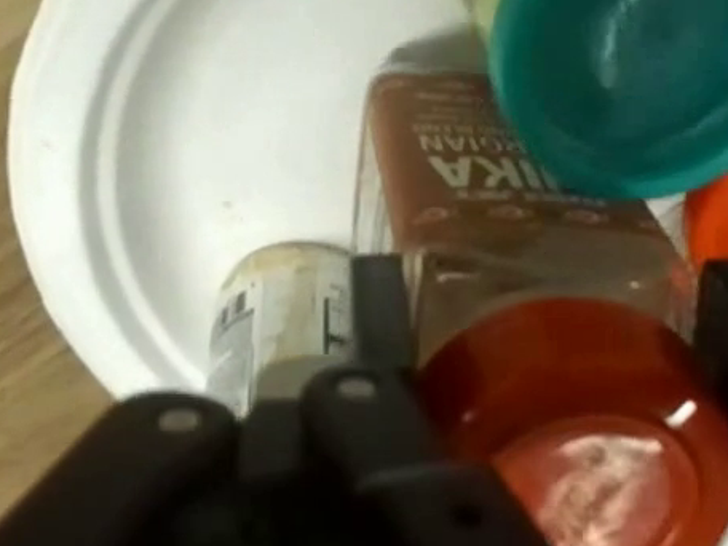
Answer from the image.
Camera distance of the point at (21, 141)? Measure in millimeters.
The depth is 237 millimeters.
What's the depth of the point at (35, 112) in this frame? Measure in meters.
Its depth is about 0.231 meters.
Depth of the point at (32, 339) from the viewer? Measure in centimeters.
The camera is 30.1 centimeters from the point at (32, 339).
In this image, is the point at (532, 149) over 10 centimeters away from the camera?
yes
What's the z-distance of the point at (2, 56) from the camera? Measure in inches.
I'd say 9.6 inches.
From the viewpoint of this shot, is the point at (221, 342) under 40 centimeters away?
yes
